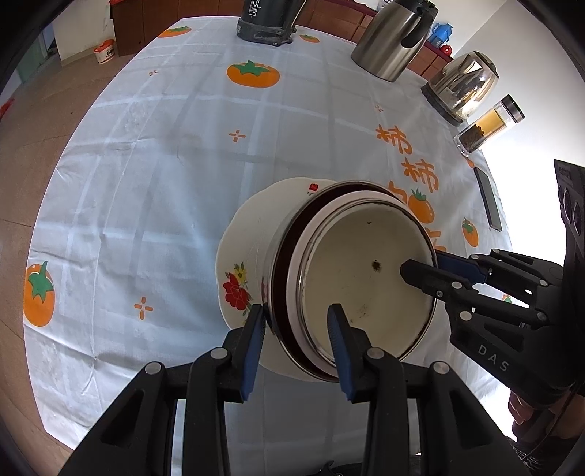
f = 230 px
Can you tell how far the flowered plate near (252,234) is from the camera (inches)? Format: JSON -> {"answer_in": 7.2}
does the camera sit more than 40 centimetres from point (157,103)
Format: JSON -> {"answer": false}
